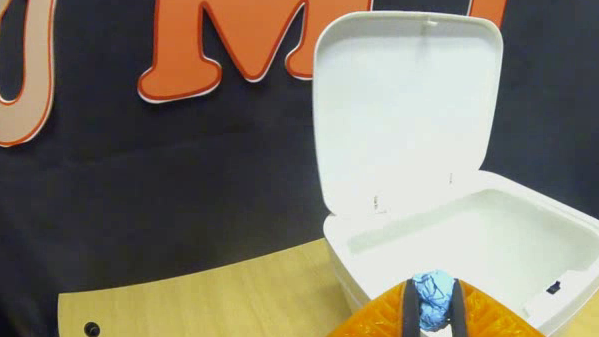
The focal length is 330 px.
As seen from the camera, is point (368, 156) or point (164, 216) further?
point (164, 216)

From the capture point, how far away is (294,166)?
576mm

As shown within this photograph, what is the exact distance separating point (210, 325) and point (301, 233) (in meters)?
0.287

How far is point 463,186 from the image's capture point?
0.304 m

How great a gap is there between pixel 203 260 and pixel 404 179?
47.6cm

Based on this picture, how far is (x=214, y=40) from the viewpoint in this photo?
0.439 m

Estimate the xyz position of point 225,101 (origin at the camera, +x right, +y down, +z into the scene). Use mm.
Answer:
(-124, -114, 497)

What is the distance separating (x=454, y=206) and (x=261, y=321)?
1.378ft

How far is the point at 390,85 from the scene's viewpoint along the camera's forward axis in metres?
0.251

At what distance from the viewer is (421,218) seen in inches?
11.46

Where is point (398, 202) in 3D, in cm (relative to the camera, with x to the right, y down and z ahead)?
(9.5, 3.8, 30.0)

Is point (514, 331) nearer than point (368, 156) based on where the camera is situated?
Yes

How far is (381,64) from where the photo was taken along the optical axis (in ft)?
0.787

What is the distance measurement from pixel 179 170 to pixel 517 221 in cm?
50.5

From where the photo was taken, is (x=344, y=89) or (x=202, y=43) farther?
(x=202, y=43)

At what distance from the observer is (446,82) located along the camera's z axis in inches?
10.14

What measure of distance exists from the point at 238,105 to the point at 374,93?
304 millimetres

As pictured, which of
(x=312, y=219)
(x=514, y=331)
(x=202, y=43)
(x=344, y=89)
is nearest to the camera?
(x=514, y=331)

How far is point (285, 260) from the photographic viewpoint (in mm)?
656

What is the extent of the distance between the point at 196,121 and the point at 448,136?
38.4cm

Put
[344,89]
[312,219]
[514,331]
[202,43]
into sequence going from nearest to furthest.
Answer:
1. [514,331]
2. [344,89]
3. [202,43]
4. [312,219]

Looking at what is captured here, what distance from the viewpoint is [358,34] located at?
0.735 ft

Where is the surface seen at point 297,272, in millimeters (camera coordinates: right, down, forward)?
(-18, 233, 621)
